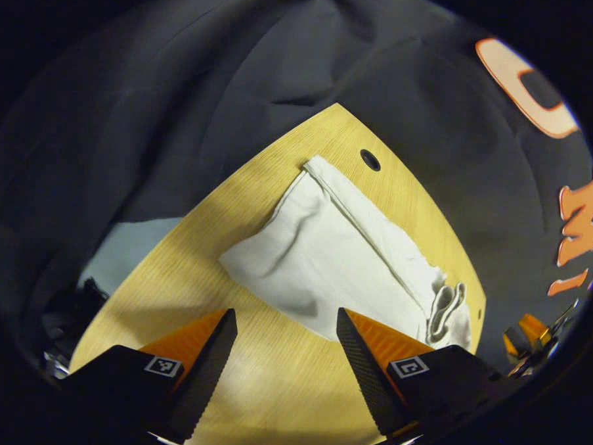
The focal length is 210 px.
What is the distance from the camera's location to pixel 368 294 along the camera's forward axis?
0.238 meters

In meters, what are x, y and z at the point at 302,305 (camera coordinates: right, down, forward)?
(0.006, 0.089, 0.186)

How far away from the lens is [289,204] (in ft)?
0.761

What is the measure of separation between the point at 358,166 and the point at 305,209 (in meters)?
0.197

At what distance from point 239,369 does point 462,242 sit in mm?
793

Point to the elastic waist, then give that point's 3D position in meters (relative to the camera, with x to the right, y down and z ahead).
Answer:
(448,304), at (0.319, 0.189, 0.319)

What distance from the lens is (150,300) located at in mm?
126

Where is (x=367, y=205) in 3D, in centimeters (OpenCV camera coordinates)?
(11.0, -3.0, 31.2)

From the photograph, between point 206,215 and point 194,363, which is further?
point 206,215

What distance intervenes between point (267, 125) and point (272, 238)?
1.079ft

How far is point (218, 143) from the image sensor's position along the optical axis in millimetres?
423

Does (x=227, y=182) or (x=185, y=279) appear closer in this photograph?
(x=185, y=279)

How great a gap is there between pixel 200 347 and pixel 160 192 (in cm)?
63.5

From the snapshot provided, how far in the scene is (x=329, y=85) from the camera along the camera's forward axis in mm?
356

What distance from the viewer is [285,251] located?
20.0cm

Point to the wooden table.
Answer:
(182, 294)

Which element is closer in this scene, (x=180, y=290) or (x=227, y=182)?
(x=180, y=290)

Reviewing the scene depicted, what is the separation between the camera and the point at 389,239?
314 mm

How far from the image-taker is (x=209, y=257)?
167 millimetres
